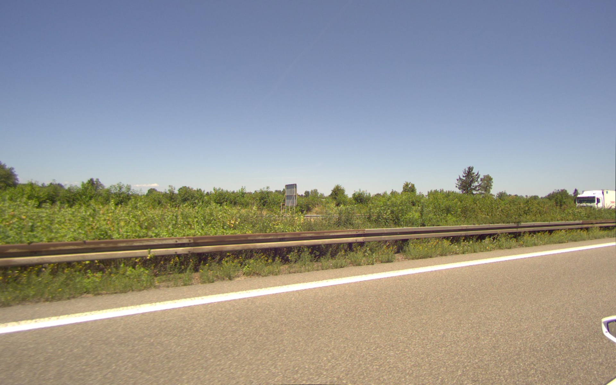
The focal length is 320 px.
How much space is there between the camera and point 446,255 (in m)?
8.16

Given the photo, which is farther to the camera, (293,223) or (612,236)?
(612,236)

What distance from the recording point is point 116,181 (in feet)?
99.3

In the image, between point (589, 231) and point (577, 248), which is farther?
point (589, 231)

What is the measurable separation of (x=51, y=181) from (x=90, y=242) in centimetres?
2926

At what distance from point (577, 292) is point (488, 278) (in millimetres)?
1259

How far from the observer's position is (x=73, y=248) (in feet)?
15.9

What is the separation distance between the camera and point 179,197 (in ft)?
106

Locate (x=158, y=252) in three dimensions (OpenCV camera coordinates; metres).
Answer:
(-2.61, 0.96, 5.44)

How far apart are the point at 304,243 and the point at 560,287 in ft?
15.6

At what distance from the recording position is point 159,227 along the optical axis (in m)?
5.74

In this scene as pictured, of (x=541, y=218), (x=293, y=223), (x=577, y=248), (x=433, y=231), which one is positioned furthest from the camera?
(x=541, y=218)

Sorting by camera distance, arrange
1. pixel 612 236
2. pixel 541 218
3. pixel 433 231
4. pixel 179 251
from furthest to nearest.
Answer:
pixel 612 236
pixel 541 218
pixel 433 231
pixel 179 251

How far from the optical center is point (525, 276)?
6123 millimetres

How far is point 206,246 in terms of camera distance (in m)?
5.82

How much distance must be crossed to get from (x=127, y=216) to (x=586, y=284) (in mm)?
8921

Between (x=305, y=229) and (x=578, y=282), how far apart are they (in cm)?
518

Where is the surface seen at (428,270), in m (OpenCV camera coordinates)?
(2.40, 1.47, 6.41)

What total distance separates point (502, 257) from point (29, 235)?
31.6ft

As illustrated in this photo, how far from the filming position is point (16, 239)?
455 cm

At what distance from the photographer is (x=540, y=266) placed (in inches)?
277

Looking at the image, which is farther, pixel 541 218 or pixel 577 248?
pixel 541 218

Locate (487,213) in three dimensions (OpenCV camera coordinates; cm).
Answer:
(667, 67, 1191)
